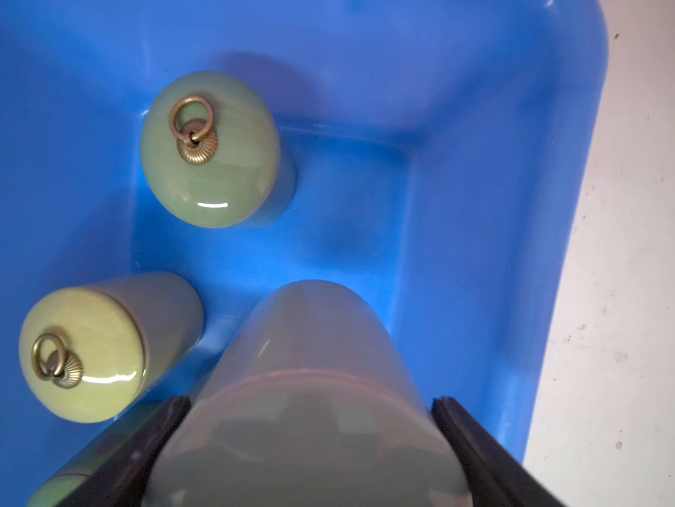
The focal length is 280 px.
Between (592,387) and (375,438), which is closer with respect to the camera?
(375,438)

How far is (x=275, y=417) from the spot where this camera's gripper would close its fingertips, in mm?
40

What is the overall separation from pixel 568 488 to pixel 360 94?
34.7 centimetres

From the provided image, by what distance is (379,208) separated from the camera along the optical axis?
0.23 meters

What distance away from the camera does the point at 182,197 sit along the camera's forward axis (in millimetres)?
135

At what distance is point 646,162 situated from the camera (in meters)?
0.24

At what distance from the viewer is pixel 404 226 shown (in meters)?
0.23

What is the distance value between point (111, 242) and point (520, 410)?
27.3 centimetres

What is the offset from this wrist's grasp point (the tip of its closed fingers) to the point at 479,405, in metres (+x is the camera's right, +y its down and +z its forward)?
(0.077, 0.020, 0.052)

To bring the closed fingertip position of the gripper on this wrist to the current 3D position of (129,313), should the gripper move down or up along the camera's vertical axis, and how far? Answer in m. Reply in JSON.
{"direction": "up", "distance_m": 0.020}

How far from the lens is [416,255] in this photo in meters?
0.22

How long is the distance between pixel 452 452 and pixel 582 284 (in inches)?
10.00

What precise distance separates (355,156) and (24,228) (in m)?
0.22

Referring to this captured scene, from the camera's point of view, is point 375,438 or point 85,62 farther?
point 85,62

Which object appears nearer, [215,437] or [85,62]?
[215,437]

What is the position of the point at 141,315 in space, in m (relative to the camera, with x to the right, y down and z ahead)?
(-0.113, 0.033, 0.154)

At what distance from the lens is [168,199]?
137 mm

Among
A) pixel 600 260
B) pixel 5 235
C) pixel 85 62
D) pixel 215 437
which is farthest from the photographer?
pixel 600 260

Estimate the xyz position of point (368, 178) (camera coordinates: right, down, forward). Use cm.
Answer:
(2.4, -5.5, 22.6)

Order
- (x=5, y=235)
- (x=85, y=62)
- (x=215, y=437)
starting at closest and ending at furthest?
(x=215, y=437), (x=5, y=235), (x=85, y=62)

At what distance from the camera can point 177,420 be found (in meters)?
0.07

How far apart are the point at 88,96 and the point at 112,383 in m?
0.17

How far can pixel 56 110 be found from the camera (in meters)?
0.16

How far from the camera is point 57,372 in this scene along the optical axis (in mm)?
132

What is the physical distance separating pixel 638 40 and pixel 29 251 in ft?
1.46

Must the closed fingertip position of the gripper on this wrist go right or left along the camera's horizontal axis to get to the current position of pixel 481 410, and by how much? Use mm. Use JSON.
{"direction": "right", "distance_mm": 77}

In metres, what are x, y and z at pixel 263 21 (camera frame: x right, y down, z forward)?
(-0.035, -0.101, 0.131)
